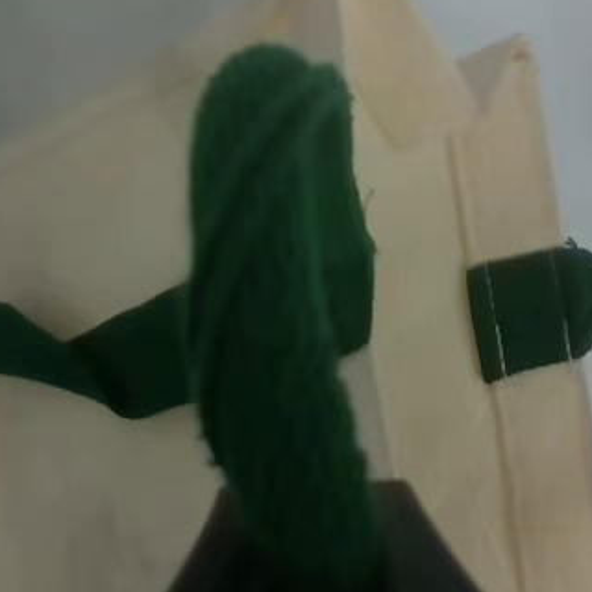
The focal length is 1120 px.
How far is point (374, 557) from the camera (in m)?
0.10
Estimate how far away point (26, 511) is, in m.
0.44
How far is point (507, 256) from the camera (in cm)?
46.7
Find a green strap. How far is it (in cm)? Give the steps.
Location: (542, 302)
Opposite edges: (530, 254), (556, 363)
Size in pixels = √((556 - 530)² + (363 - 254)²) = 112 px
Real size ≈ 4.7 cm
Distance from the camera = focal length × real size / size in pixels = 1120 × 4.7 / 112 = 47.0 cm
